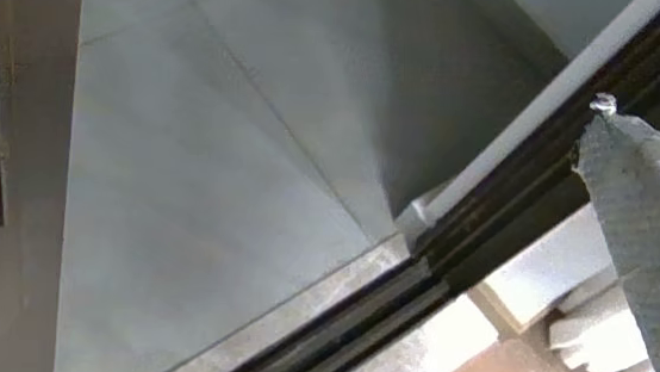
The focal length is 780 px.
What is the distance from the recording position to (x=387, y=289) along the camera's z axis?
131.8cm

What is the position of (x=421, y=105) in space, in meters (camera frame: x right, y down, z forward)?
(0.171, -0.158, 1.568)

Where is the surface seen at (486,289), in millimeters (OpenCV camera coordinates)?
(253, 171, 1344)

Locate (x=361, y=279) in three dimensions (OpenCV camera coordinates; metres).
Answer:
(0.048, 0.157, 1.334)

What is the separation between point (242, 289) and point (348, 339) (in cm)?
18.7

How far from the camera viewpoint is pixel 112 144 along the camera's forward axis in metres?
1.295

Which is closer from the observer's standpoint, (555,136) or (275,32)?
(555,136)

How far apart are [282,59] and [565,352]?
72.0cm

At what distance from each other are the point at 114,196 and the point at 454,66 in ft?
2.513

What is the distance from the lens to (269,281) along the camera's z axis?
128.4cm

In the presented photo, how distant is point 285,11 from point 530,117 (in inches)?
26.56

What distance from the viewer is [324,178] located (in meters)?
1.414

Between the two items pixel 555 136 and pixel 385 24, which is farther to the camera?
pixel 385 24

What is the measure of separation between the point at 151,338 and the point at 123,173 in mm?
287

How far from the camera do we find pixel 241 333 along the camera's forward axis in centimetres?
122.2

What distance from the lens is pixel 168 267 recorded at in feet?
4.039

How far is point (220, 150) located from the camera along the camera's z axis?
4.481 ft

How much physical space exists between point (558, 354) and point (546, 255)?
25.0cm

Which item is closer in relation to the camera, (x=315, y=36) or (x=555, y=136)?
(x=555, y=136)

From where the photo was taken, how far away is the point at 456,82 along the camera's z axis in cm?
162.6

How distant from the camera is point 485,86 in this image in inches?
64.95
